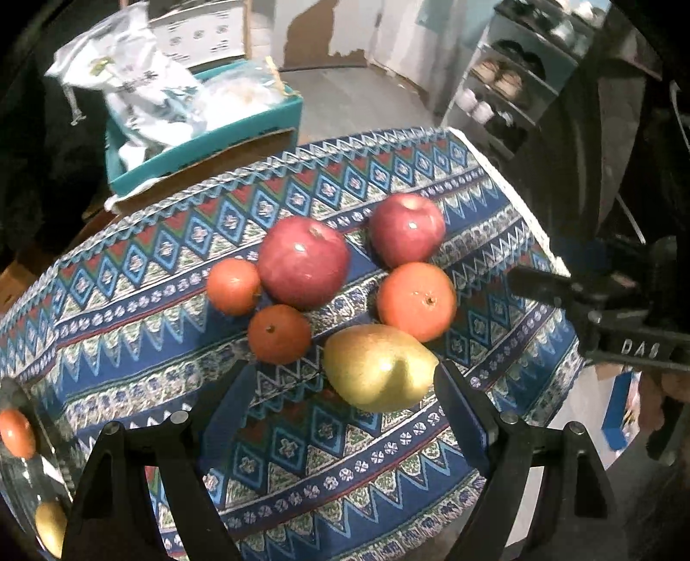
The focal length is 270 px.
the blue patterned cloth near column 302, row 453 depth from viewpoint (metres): 0.174
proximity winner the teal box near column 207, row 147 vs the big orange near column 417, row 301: big orange
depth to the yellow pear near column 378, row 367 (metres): 0.153
